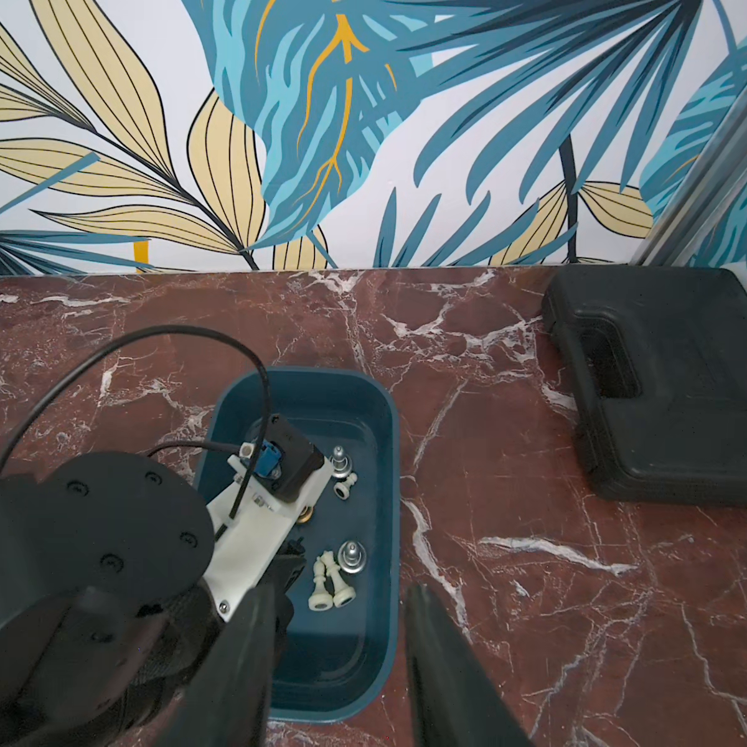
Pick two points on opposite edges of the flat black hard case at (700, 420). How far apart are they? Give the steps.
Physical size ≈ 24.0 cm
Opposite edges: (699, 505), (702, 267)
Size in pixels = sqrt((702 - 699)^2 + (505 - 267)^2) = 238 px
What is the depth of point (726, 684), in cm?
31.5
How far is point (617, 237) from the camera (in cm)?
54.8
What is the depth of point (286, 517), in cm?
22.2
